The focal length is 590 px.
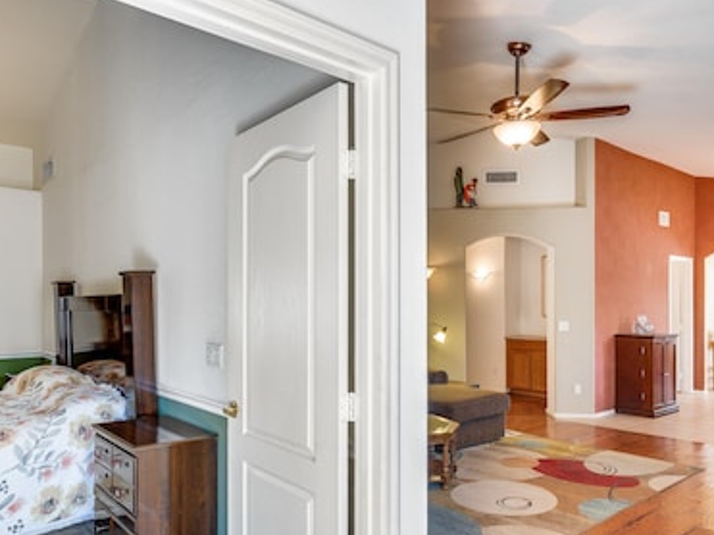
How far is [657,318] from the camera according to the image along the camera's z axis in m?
7.87

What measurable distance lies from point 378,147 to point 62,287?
4229 mm

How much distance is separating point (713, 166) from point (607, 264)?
2.15m

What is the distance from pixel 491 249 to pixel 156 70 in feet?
19.3

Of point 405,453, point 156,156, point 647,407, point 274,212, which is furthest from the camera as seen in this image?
point 647,407

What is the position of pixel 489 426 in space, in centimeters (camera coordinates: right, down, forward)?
(123, 149, 545)

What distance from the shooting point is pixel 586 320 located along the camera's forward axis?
6.82 meters

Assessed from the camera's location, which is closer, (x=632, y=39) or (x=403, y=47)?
(x=403, y=47)

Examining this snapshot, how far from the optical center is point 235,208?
95.4 inches

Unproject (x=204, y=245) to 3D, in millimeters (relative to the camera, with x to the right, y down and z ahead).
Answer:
(-767, -107, 2910)

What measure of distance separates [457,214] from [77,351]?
189 inches

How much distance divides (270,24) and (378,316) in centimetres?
82

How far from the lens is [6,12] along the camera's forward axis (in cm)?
471

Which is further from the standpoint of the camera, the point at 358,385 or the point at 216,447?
the point at 216,447

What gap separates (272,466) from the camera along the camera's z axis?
6.95 ft

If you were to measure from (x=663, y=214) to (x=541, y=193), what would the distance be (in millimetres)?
2112

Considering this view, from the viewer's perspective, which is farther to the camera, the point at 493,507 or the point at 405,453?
the point at 493,507

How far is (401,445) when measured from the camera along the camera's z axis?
1.72 m

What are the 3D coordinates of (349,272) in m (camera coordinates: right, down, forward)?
(-0.03, 0.02, 1.84)

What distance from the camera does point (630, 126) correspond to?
611 centimetres

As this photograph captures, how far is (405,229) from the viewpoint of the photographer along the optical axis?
5.83 feet

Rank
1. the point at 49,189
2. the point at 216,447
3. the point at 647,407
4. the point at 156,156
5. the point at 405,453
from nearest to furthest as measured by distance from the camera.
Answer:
the point at 405,453 < the point at 216,447 < the point at 156,156 < the point at 49,189 < the point at 647,407

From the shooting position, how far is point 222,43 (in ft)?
9.52
